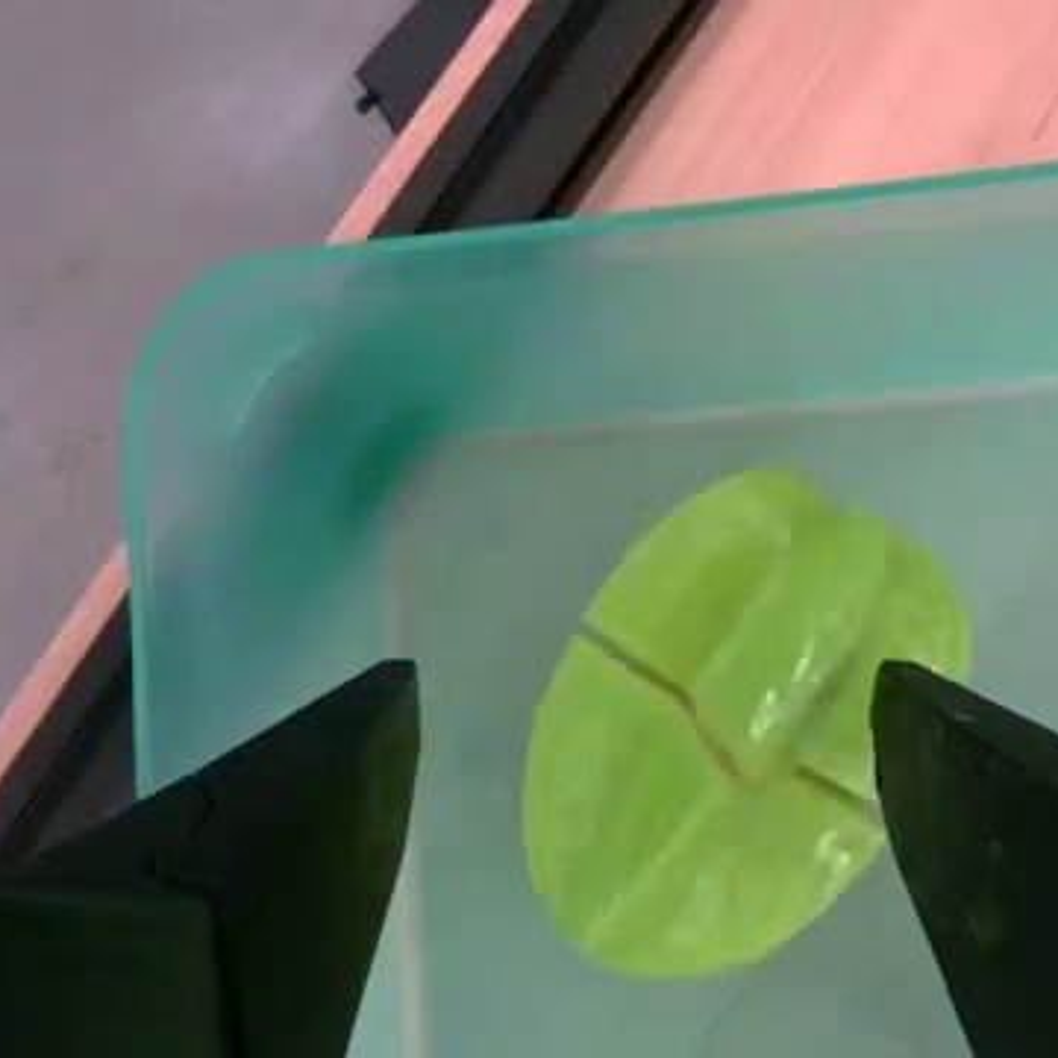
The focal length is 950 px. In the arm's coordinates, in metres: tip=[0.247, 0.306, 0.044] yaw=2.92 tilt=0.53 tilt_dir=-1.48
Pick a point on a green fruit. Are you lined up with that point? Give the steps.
Green fruit: at (703, 818)
Spot straight below the gripper: (660, 703)
Error right in the picture ≈ 0.006 m
Error up in the picture ≈ -0.013 m
Picture right, in the arm's axes = (cos(yaw), sin(yaw)) = (cos(2.92), sin(2.92)) = (-0.976, 0.220)
Picture up, in the arm's axes = (-sin(yaw), cos(yaw)) = (-0.220, -0.976)
Move = error right * picture right + error up * picture up = 0.006 * (-0.976, 0.220) + (-0.013) * (-0.220, -0.976) = (-0.003, 0.014) m
New position = tip + move = (0.247, 0.306) + (-0.003, 0.014) = (0.244, 0.320) m
Length of the move = sqrt((-0.003)^2 + 0.014^2) = 0.014 m
Lined up (within 0.02 m)? 0.014 < 0.02, so yes
